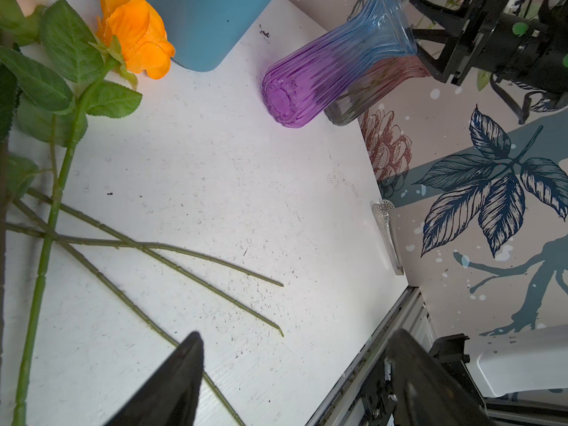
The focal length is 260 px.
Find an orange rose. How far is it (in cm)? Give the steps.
Location: (137, 30)
Opposite edges: (119, 43), (156, 11)
Size in the image = √((156 − 119)² + (43 − 11)²) = 49 px
True size ≈ 4.6 cm
Distance from the camera = focal length × true size ÷ size in the image = 260 × 4.6 ÷ 49 = 24.4 cm
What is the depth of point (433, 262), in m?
0.701
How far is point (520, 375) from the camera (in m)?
0.339
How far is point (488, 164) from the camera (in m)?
0.605
